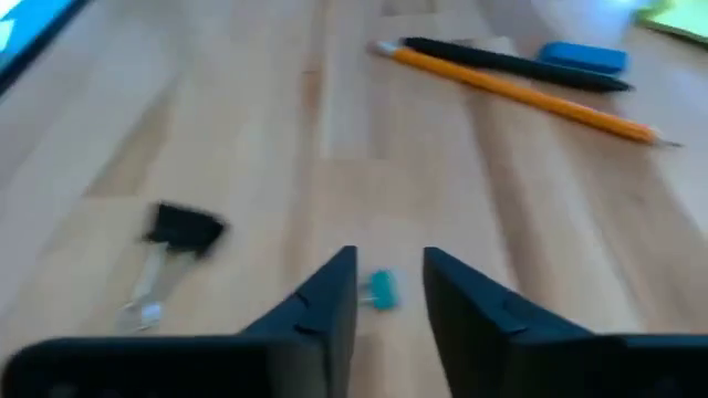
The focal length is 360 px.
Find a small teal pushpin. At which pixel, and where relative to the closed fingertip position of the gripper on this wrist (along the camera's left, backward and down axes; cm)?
(381, 289), offset (0.2, -4.1, 1.9)

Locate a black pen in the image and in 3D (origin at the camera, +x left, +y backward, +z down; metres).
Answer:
[509, 63], at (-0.096, -0.230, -0.087)

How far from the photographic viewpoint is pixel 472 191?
0.586 feet

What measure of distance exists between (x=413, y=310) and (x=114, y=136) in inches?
8.08

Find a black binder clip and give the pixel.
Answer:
(186,228)

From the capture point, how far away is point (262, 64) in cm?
25.5

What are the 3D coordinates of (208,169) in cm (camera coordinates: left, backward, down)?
(8.4, -19.8, -1.6)

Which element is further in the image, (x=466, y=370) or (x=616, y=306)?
(x=616, y=306)

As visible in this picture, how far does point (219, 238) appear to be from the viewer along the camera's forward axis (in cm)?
17.0

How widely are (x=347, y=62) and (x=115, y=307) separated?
0.198 m

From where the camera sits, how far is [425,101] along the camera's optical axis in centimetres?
22.1

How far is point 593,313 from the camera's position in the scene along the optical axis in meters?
0.140

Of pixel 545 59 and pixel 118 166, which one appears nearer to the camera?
pixel 118 166

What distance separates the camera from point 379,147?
0.657ft

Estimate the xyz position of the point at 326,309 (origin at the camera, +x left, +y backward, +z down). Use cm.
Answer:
(0.6, -6.6, 2.0)

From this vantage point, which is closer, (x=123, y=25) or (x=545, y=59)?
(x=545, y=59)

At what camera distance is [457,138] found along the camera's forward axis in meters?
0.201

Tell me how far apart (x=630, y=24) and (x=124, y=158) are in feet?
1.159

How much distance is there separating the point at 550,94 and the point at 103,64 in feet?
1.038

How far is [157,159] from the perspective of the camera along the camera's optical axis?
0.205 metres
